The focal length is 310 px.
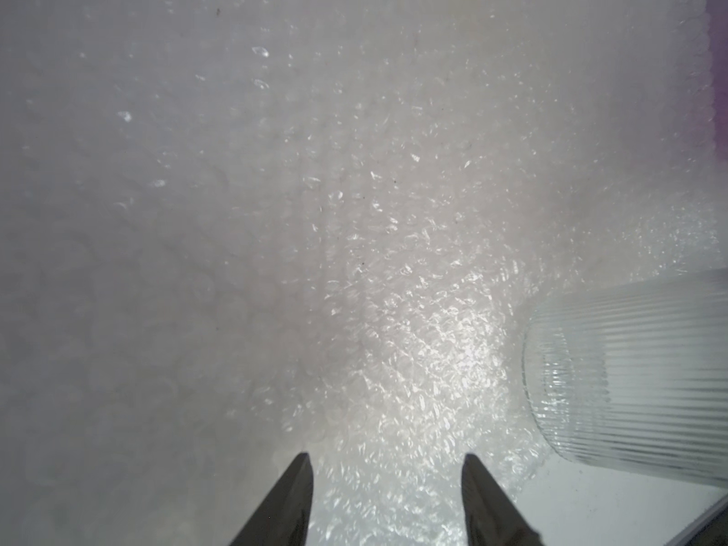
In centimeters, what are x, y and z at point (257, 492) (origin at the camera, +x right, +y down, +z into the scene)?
(-4.2, 8.1, 11.7)

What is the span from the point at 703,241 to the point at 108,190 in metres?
0.43

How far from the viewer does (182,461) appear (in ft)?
0.34

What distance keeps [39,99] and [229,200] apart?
0.05 meters

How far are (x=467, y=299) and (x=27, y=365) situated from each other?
16.9cm

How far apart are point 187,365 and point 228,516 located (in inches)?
2.26

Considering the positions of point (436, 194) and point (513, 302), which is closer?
point (436, 194)

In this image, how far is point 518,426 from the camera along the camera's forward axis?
0.597 feet

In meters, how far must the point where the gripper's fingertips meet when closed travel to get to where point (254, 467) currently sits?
0.05

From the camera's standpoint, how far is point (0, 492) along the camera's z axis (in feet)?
0.28

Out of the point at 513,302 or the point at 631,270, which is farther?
the point at 631,270

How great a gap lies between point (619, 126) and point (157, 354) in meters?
0.29

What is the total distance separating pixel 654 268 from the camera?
0.801 ft

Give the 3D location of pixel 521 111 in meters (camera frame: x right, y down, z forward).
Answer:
(0.086, -0.082, 0.171)

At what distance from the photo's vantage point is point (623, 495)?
0.24m

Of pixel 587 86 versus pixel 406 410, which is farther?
pixel 587 86

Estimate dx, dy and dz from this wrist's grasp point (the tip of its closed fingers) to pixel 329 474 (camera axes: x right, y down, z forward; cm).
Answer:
(-1.3, 2.9, 3.6)

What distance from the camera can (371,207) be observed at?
0.436 feet

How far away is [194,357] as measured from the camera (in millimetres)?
105

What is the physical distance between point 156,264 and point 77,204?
0.03m

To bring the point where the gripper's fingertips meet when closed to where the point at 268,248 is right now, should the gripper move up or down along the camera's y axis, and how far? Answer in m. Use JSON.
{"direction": "up", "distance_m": 0.062}

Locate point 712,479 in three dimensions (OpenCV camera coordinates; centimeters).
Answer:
(14.2, 7.9, 12.4)

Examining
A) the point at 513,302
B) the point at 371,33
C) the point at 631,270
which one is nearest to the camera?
the point at 371,33

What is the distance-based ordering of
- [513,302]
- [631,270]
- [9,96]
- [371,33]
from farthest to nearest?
[631,270], [513,302], [371,33], [9,96]

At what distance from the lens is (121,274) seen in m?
0.10

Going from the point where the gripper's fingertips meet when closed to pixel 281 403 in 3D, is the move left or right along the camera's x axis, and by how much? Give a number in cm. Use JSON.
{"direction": "left", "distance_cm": 3.1}

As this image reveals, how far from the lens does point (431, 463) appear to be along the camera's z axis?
0.508 feet
